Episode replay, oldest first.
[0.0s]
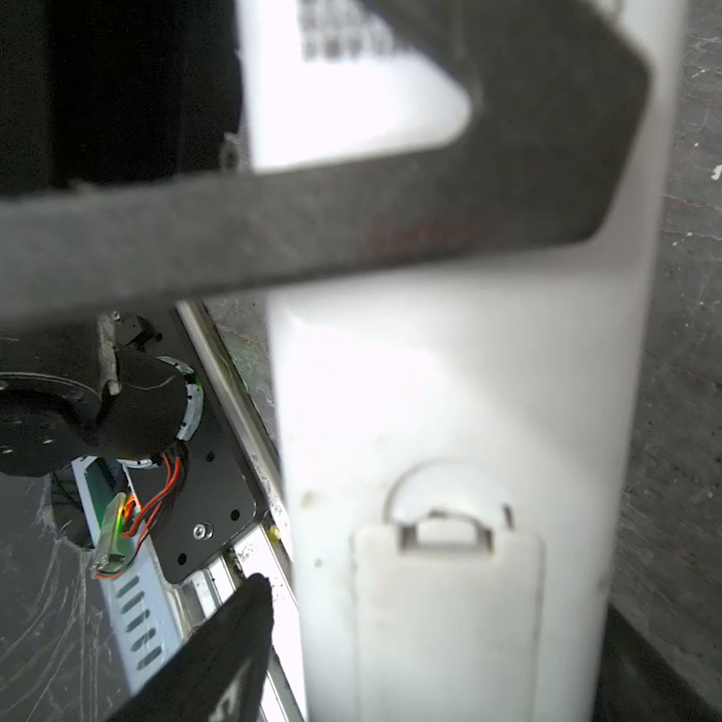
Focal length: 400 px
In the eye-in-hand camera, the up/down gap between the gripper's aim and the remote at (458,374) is 65 millimeters up.
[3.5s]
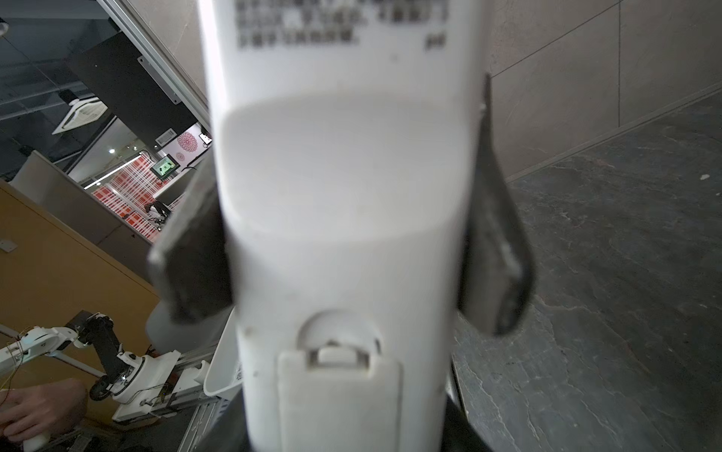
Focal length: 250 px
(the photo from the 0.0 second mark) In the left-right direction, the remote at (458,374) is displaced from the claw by 5 millimeters to the right.
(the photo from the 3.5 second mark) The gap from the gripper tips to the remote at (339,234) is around 67 millimeters.
